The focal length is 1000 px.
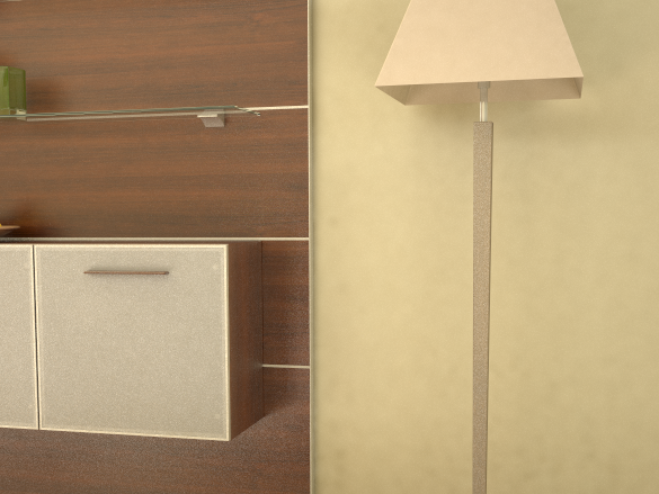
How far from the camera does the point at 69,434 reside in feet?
11.0

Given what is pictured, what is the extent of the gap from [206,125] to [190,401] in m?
0.89

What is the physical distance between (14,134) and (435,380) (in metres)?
1.62

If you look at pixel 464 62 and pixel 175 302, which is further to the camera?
pixel 175 302

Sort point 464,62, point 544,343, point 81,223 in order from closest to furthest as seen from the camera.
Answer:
point 464,62, point 544,343, point 81,223

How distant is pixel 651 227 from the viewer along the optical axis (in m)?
2.93

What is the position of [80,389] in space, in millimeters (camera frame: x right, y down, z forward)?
(-748, 429, 2944)

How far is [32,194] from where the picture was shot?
10.9 feet

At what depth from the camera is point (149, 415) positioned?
2.90 m

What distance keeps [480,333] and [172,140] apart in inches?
46.6

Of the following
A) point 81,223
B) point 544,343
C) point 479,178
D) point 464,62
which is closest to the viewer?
point 464,62

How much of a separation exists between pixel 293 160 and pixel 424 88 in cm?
46

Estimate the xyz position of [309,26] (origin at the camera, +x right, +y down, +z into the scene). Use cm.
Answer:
(-6, -67, 310)

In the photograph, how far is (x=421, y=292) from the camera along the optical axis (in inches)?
122

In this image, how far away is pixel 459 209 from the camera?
3.06 meters

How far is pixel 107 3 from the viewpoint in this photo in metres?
3.24

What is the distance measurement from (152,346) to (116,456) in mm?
622

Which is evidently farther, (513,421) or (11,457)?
(11,457)

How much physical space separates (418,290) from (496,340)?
0.91ft

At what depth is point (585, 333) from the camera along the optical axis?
2986 mm

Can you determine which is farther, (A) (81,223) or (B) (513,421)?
(A) (81,223)

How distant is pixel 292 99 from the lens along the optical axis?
10.2ft

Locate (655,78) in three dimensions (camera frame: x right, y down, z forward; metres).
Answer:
(0.92, -0.47, 2.92)
